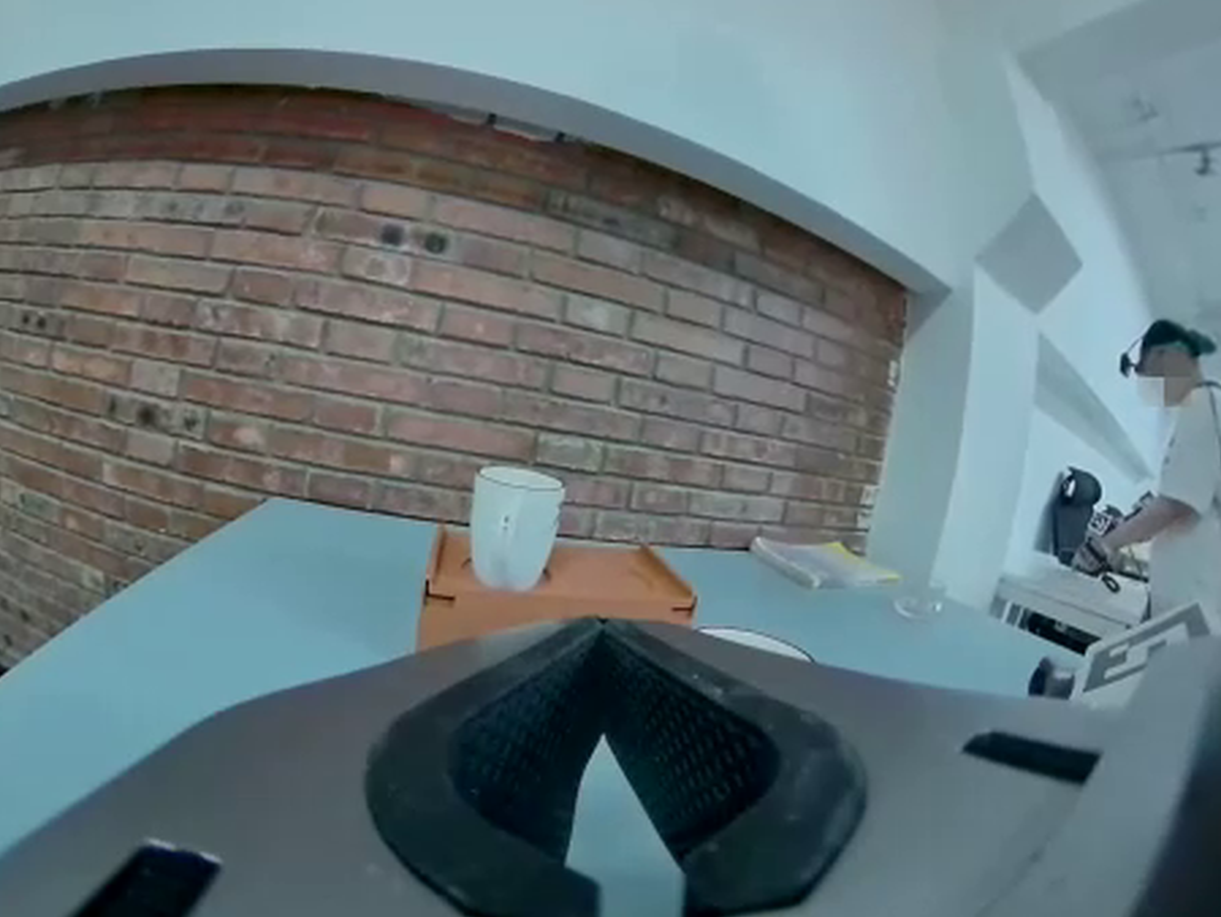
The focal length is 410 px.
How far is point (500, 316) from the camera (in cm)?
62.7
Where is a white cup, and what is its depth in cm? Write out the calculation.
Location: (516, 530)
Edge pixels: (471, 521), (554, 535)
Span in pixels = √((554 − 471)² + (535 − 521)²) = 84 px
Real span ≈ 6.7 cm
Distance = focal length × real span ÷ span in pixels = 410 × 6.7 ÷ 84 = 32.7 cm
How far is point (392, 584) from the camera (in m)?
0.408
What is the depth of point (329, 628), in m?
0.303
